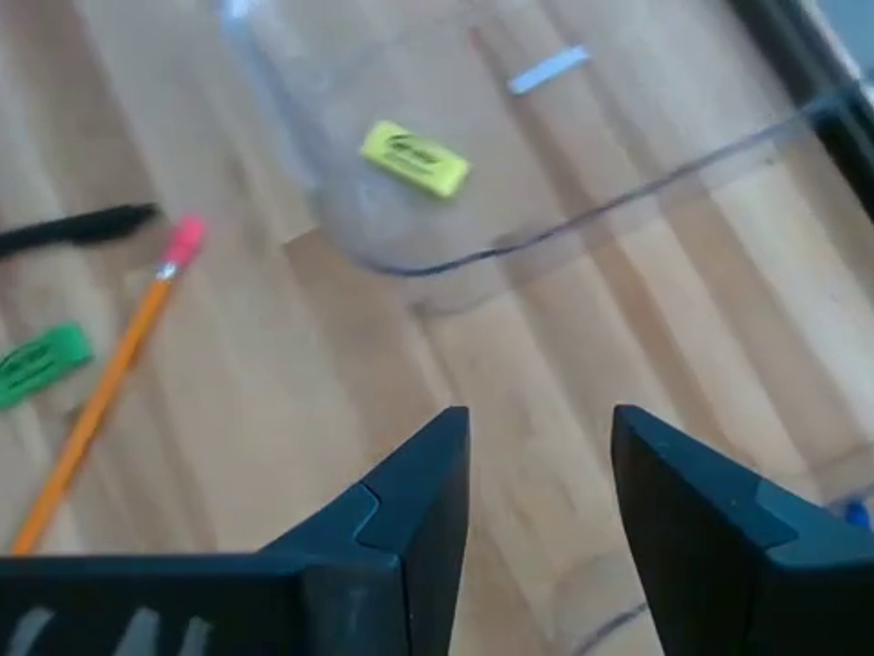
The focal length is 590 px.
- Where would the green eraser at [40, 361] land, bottom or top, once the image is given a quarter-turn counterclockwise? Format: JSON
- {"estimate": "bottom"}
- Poking the green eraser at [40, 361] so it drifts toward the yellow eraser at [405, 153]: right or left side, as the camera sees it? Format: JSON
- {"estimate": "left"}
- From the camera's perspective, if the gripper moves sideways to knock the yellow eraser at [405, 153] aside, is the gripper side closest to the yellow eraser at [405, 153] its left or right? Format: JSON
- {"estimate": "left"}
